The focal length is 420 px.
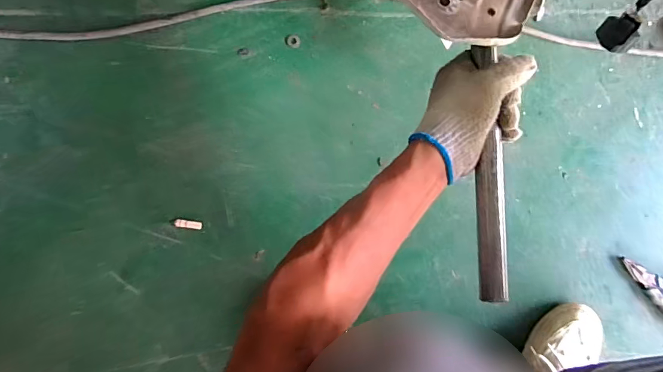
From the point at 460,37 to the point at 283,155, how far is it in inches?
13.99

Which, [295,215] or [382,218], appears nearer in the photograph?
[382,218]

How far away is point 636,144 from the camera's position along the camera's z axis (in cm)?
63.8

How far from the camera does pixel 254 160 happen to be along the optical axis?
2.102ft

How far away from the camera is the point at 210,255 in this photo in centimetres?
65.1

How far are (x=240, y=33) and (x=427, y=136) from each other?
40.7 centimetres

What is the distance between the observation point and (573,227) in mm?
643

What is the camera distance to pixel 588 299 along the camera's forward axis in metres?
0.648

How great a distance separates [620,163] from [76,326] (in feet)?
2.877

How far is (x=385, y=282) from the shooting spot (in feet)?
2.086

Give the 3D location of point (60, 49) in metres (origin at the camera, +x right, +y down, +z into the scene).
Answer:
(-0.378, -0.194, 0.637)

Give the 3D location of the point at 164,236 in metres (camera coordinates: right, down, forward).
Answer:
(-0.243, 0.074, 0.653)

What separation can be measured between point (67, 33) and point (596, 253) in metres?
0.870

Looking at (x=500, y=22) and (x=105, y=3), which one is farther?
(x=105, y=3)

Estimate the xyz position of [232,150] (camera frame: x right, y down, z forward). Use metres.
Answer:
(-0.144, -0.053, 0.645)

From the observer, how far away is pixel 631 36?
1.023ft

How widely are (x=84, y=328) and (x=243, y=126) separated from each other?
0.371m

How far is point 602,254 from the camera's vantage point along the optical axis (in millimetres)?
642

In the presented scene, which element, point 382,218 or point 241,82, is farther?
point 241,82

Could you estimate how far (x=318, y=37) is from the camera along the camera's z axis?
639 mm

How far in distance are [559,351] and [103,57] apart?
0.789 meters
